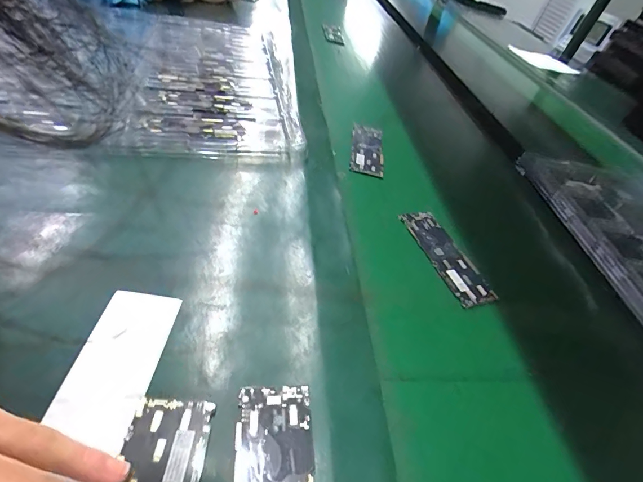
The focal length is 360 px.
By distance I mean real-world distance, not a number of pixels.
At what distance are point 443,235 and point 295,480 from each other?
0.923ft

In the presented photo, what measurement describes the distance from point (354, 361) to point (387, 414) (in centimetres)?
4.1

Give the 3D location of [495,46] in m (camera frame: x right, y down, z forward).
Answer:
(0.585, -0.656, 1.196)

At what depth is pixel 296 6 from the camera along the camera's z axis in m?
0.751

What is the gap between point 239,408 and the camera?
220 mm

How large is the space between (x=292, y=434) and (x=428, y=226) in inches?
10.44

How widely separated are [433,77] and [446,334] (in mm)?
683

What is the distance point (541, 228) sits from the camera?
1.606 ft

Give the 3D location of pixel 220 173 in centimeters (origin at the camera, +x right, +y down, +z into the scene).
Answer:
(-11.7, -7.8, 41.1)

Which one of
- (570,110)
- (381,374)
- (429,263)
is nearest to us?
(381,374)

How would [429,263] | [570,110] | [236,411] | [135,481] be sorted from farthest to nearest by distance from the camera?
[570,110], [429,263], [236,411], [135,481]

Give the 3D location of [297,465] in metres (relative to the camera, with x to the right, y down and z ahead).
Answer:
(-0.014, 0.127, 0.201)

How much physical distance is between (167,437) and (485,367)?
0.768 ft

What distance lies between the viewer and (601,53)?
107.9 cm

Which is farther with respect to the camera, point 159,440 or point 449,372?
point 449,372

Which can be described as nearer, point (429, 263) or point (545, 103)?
point (429, 263)

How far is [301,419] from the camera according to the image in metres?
0.220

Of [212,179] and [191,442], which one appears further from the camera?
[212,179]

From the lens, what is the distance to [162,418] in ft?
0.676

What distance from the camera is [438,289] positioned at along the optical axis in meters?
0.336

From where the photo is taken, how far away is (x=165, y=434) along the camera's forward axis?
20.1 cm

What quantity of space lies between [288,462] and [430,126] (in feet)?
2.530

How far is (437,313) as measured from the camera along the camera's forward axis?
0.311 meters
